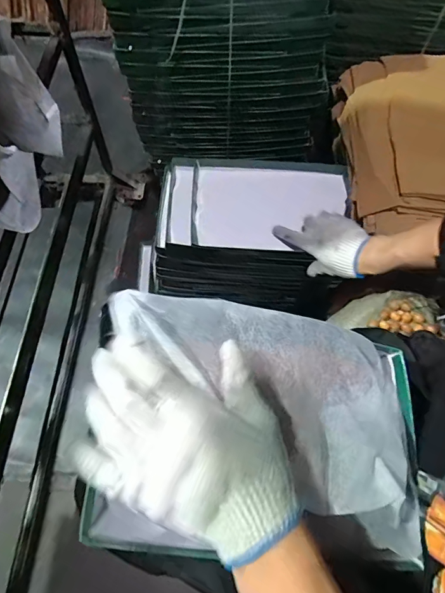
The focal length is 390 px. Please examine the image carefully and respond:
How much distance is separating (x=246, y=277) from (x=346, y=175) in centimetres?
30.6

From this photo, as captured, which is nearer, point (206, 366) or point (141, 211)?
point (206, 366)

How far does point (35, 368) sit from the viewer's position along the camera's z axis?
103.8 centimetres

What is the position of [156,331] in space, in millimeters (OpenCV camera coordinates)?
(-55, 27, 322)

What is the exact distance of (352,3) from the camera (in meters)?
0.805

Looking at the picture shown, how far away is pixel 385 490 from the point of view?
13.70 inches

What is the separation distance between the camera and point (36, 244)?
1.148m

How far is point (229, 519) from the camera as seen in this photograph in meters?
0.284

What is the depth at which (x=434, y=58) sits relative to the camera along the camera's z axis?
0.814m

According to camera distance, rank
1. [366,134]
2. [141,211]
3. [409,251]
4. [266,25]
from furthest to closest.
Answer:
[141,211]
[366,134]
[266,25]
[409,251]

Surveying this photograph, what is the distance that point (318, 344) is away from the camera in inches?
15.06

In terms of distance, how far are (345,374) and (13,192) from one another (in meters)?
0.468

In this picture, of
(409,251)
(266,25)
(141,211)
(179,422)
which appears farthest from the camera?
(141,211)

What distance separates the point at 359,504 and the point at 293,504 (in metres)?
0.082

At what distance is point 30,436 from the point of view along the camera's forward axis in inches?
39.44

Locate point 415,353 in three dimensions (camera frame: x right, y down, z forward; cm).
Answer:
(25.2, 7.1, 52.6)

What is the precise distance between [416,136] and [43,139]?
28.24 inches

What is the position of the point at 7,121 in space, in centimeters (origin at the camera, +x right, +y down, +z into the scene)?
(-30.2, -24.6, 51.0)

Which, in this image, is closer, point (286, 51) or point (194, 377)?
point (194, 377)

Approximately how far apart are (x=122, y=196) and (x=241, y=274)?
0.535 meters

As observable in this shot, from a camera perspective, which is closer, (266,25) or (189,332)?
(189,332)

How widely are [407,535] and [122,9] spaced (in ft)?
2.689

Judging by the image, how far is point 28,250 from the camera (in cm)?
113.4
